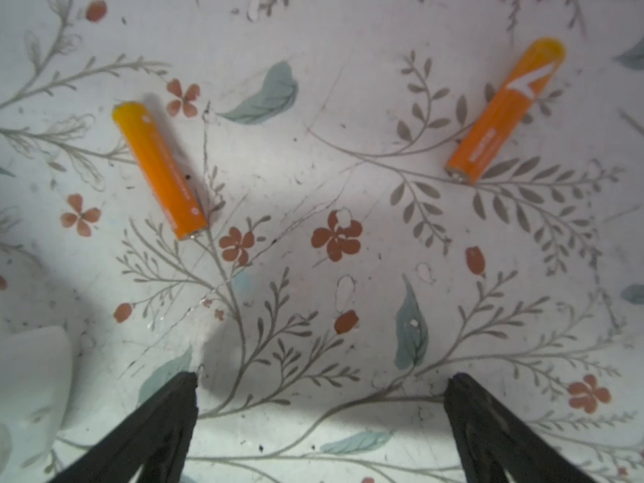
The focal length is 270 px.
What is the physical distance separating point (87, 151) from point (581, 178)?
0.169 meters

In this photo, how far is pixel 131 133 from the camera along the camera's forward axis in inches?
3.32

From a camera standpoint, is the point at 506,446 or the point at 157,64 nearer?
the point at 506,446

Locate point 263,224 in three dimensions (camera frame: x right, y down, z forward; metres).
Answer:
(-0.021, -0.006, 0.095)

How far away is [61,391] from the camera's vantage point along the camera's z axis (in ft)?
0.309

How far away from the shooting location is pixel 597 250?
91 millimetres

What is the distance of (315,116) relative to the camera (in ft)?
0.294

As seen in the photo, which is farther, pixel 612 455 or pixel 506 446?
pixel 612 455

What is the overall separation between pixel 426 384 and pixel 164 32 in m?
0.146

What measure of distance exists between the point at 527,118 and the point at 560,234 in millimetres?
38

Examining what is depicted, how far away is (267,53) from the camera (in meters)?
0.088

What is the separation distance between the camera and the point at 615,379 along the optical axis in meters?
0.097

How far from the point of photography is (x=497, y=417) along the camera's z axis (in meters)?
0.072

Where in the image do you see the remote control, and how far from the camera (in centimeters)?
(3, 397), 8.1 centimeters

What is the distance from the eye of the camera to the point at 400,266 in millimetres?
95

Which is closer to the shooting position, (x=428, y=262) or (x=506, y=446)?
(x=506, y=446)

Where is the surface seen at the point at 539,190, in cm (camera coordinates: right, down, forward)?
(7.3, -1.6, 8.9)

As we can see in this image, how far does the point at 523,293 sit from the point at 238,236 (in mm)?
101
